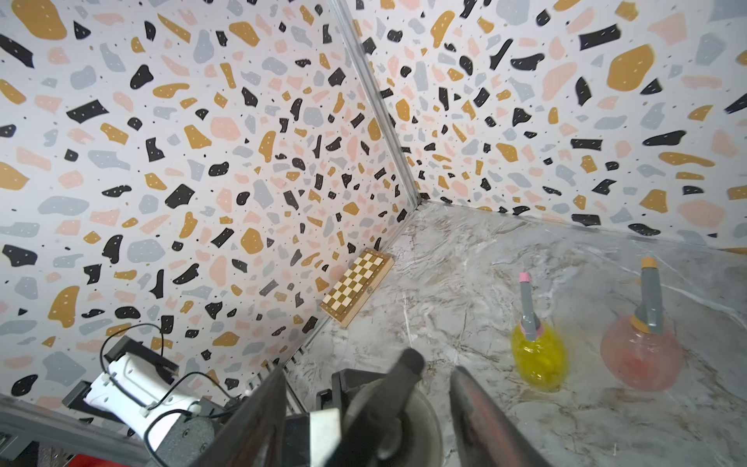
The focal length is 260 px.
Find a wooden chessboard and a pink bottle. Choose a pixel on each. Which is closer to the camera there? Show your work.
Wooden chessboard: at (343, 302), depth ~ 77.5 cm
Pink bottle: at (642, 351), depth ~ 36.7 cm
Depths: 36.7 < 77.5
Closer to the camera: pink bottle
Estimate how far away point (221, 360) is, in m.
0.698
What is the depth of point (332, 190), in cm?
81.7
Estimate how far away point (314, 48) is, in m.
0.697
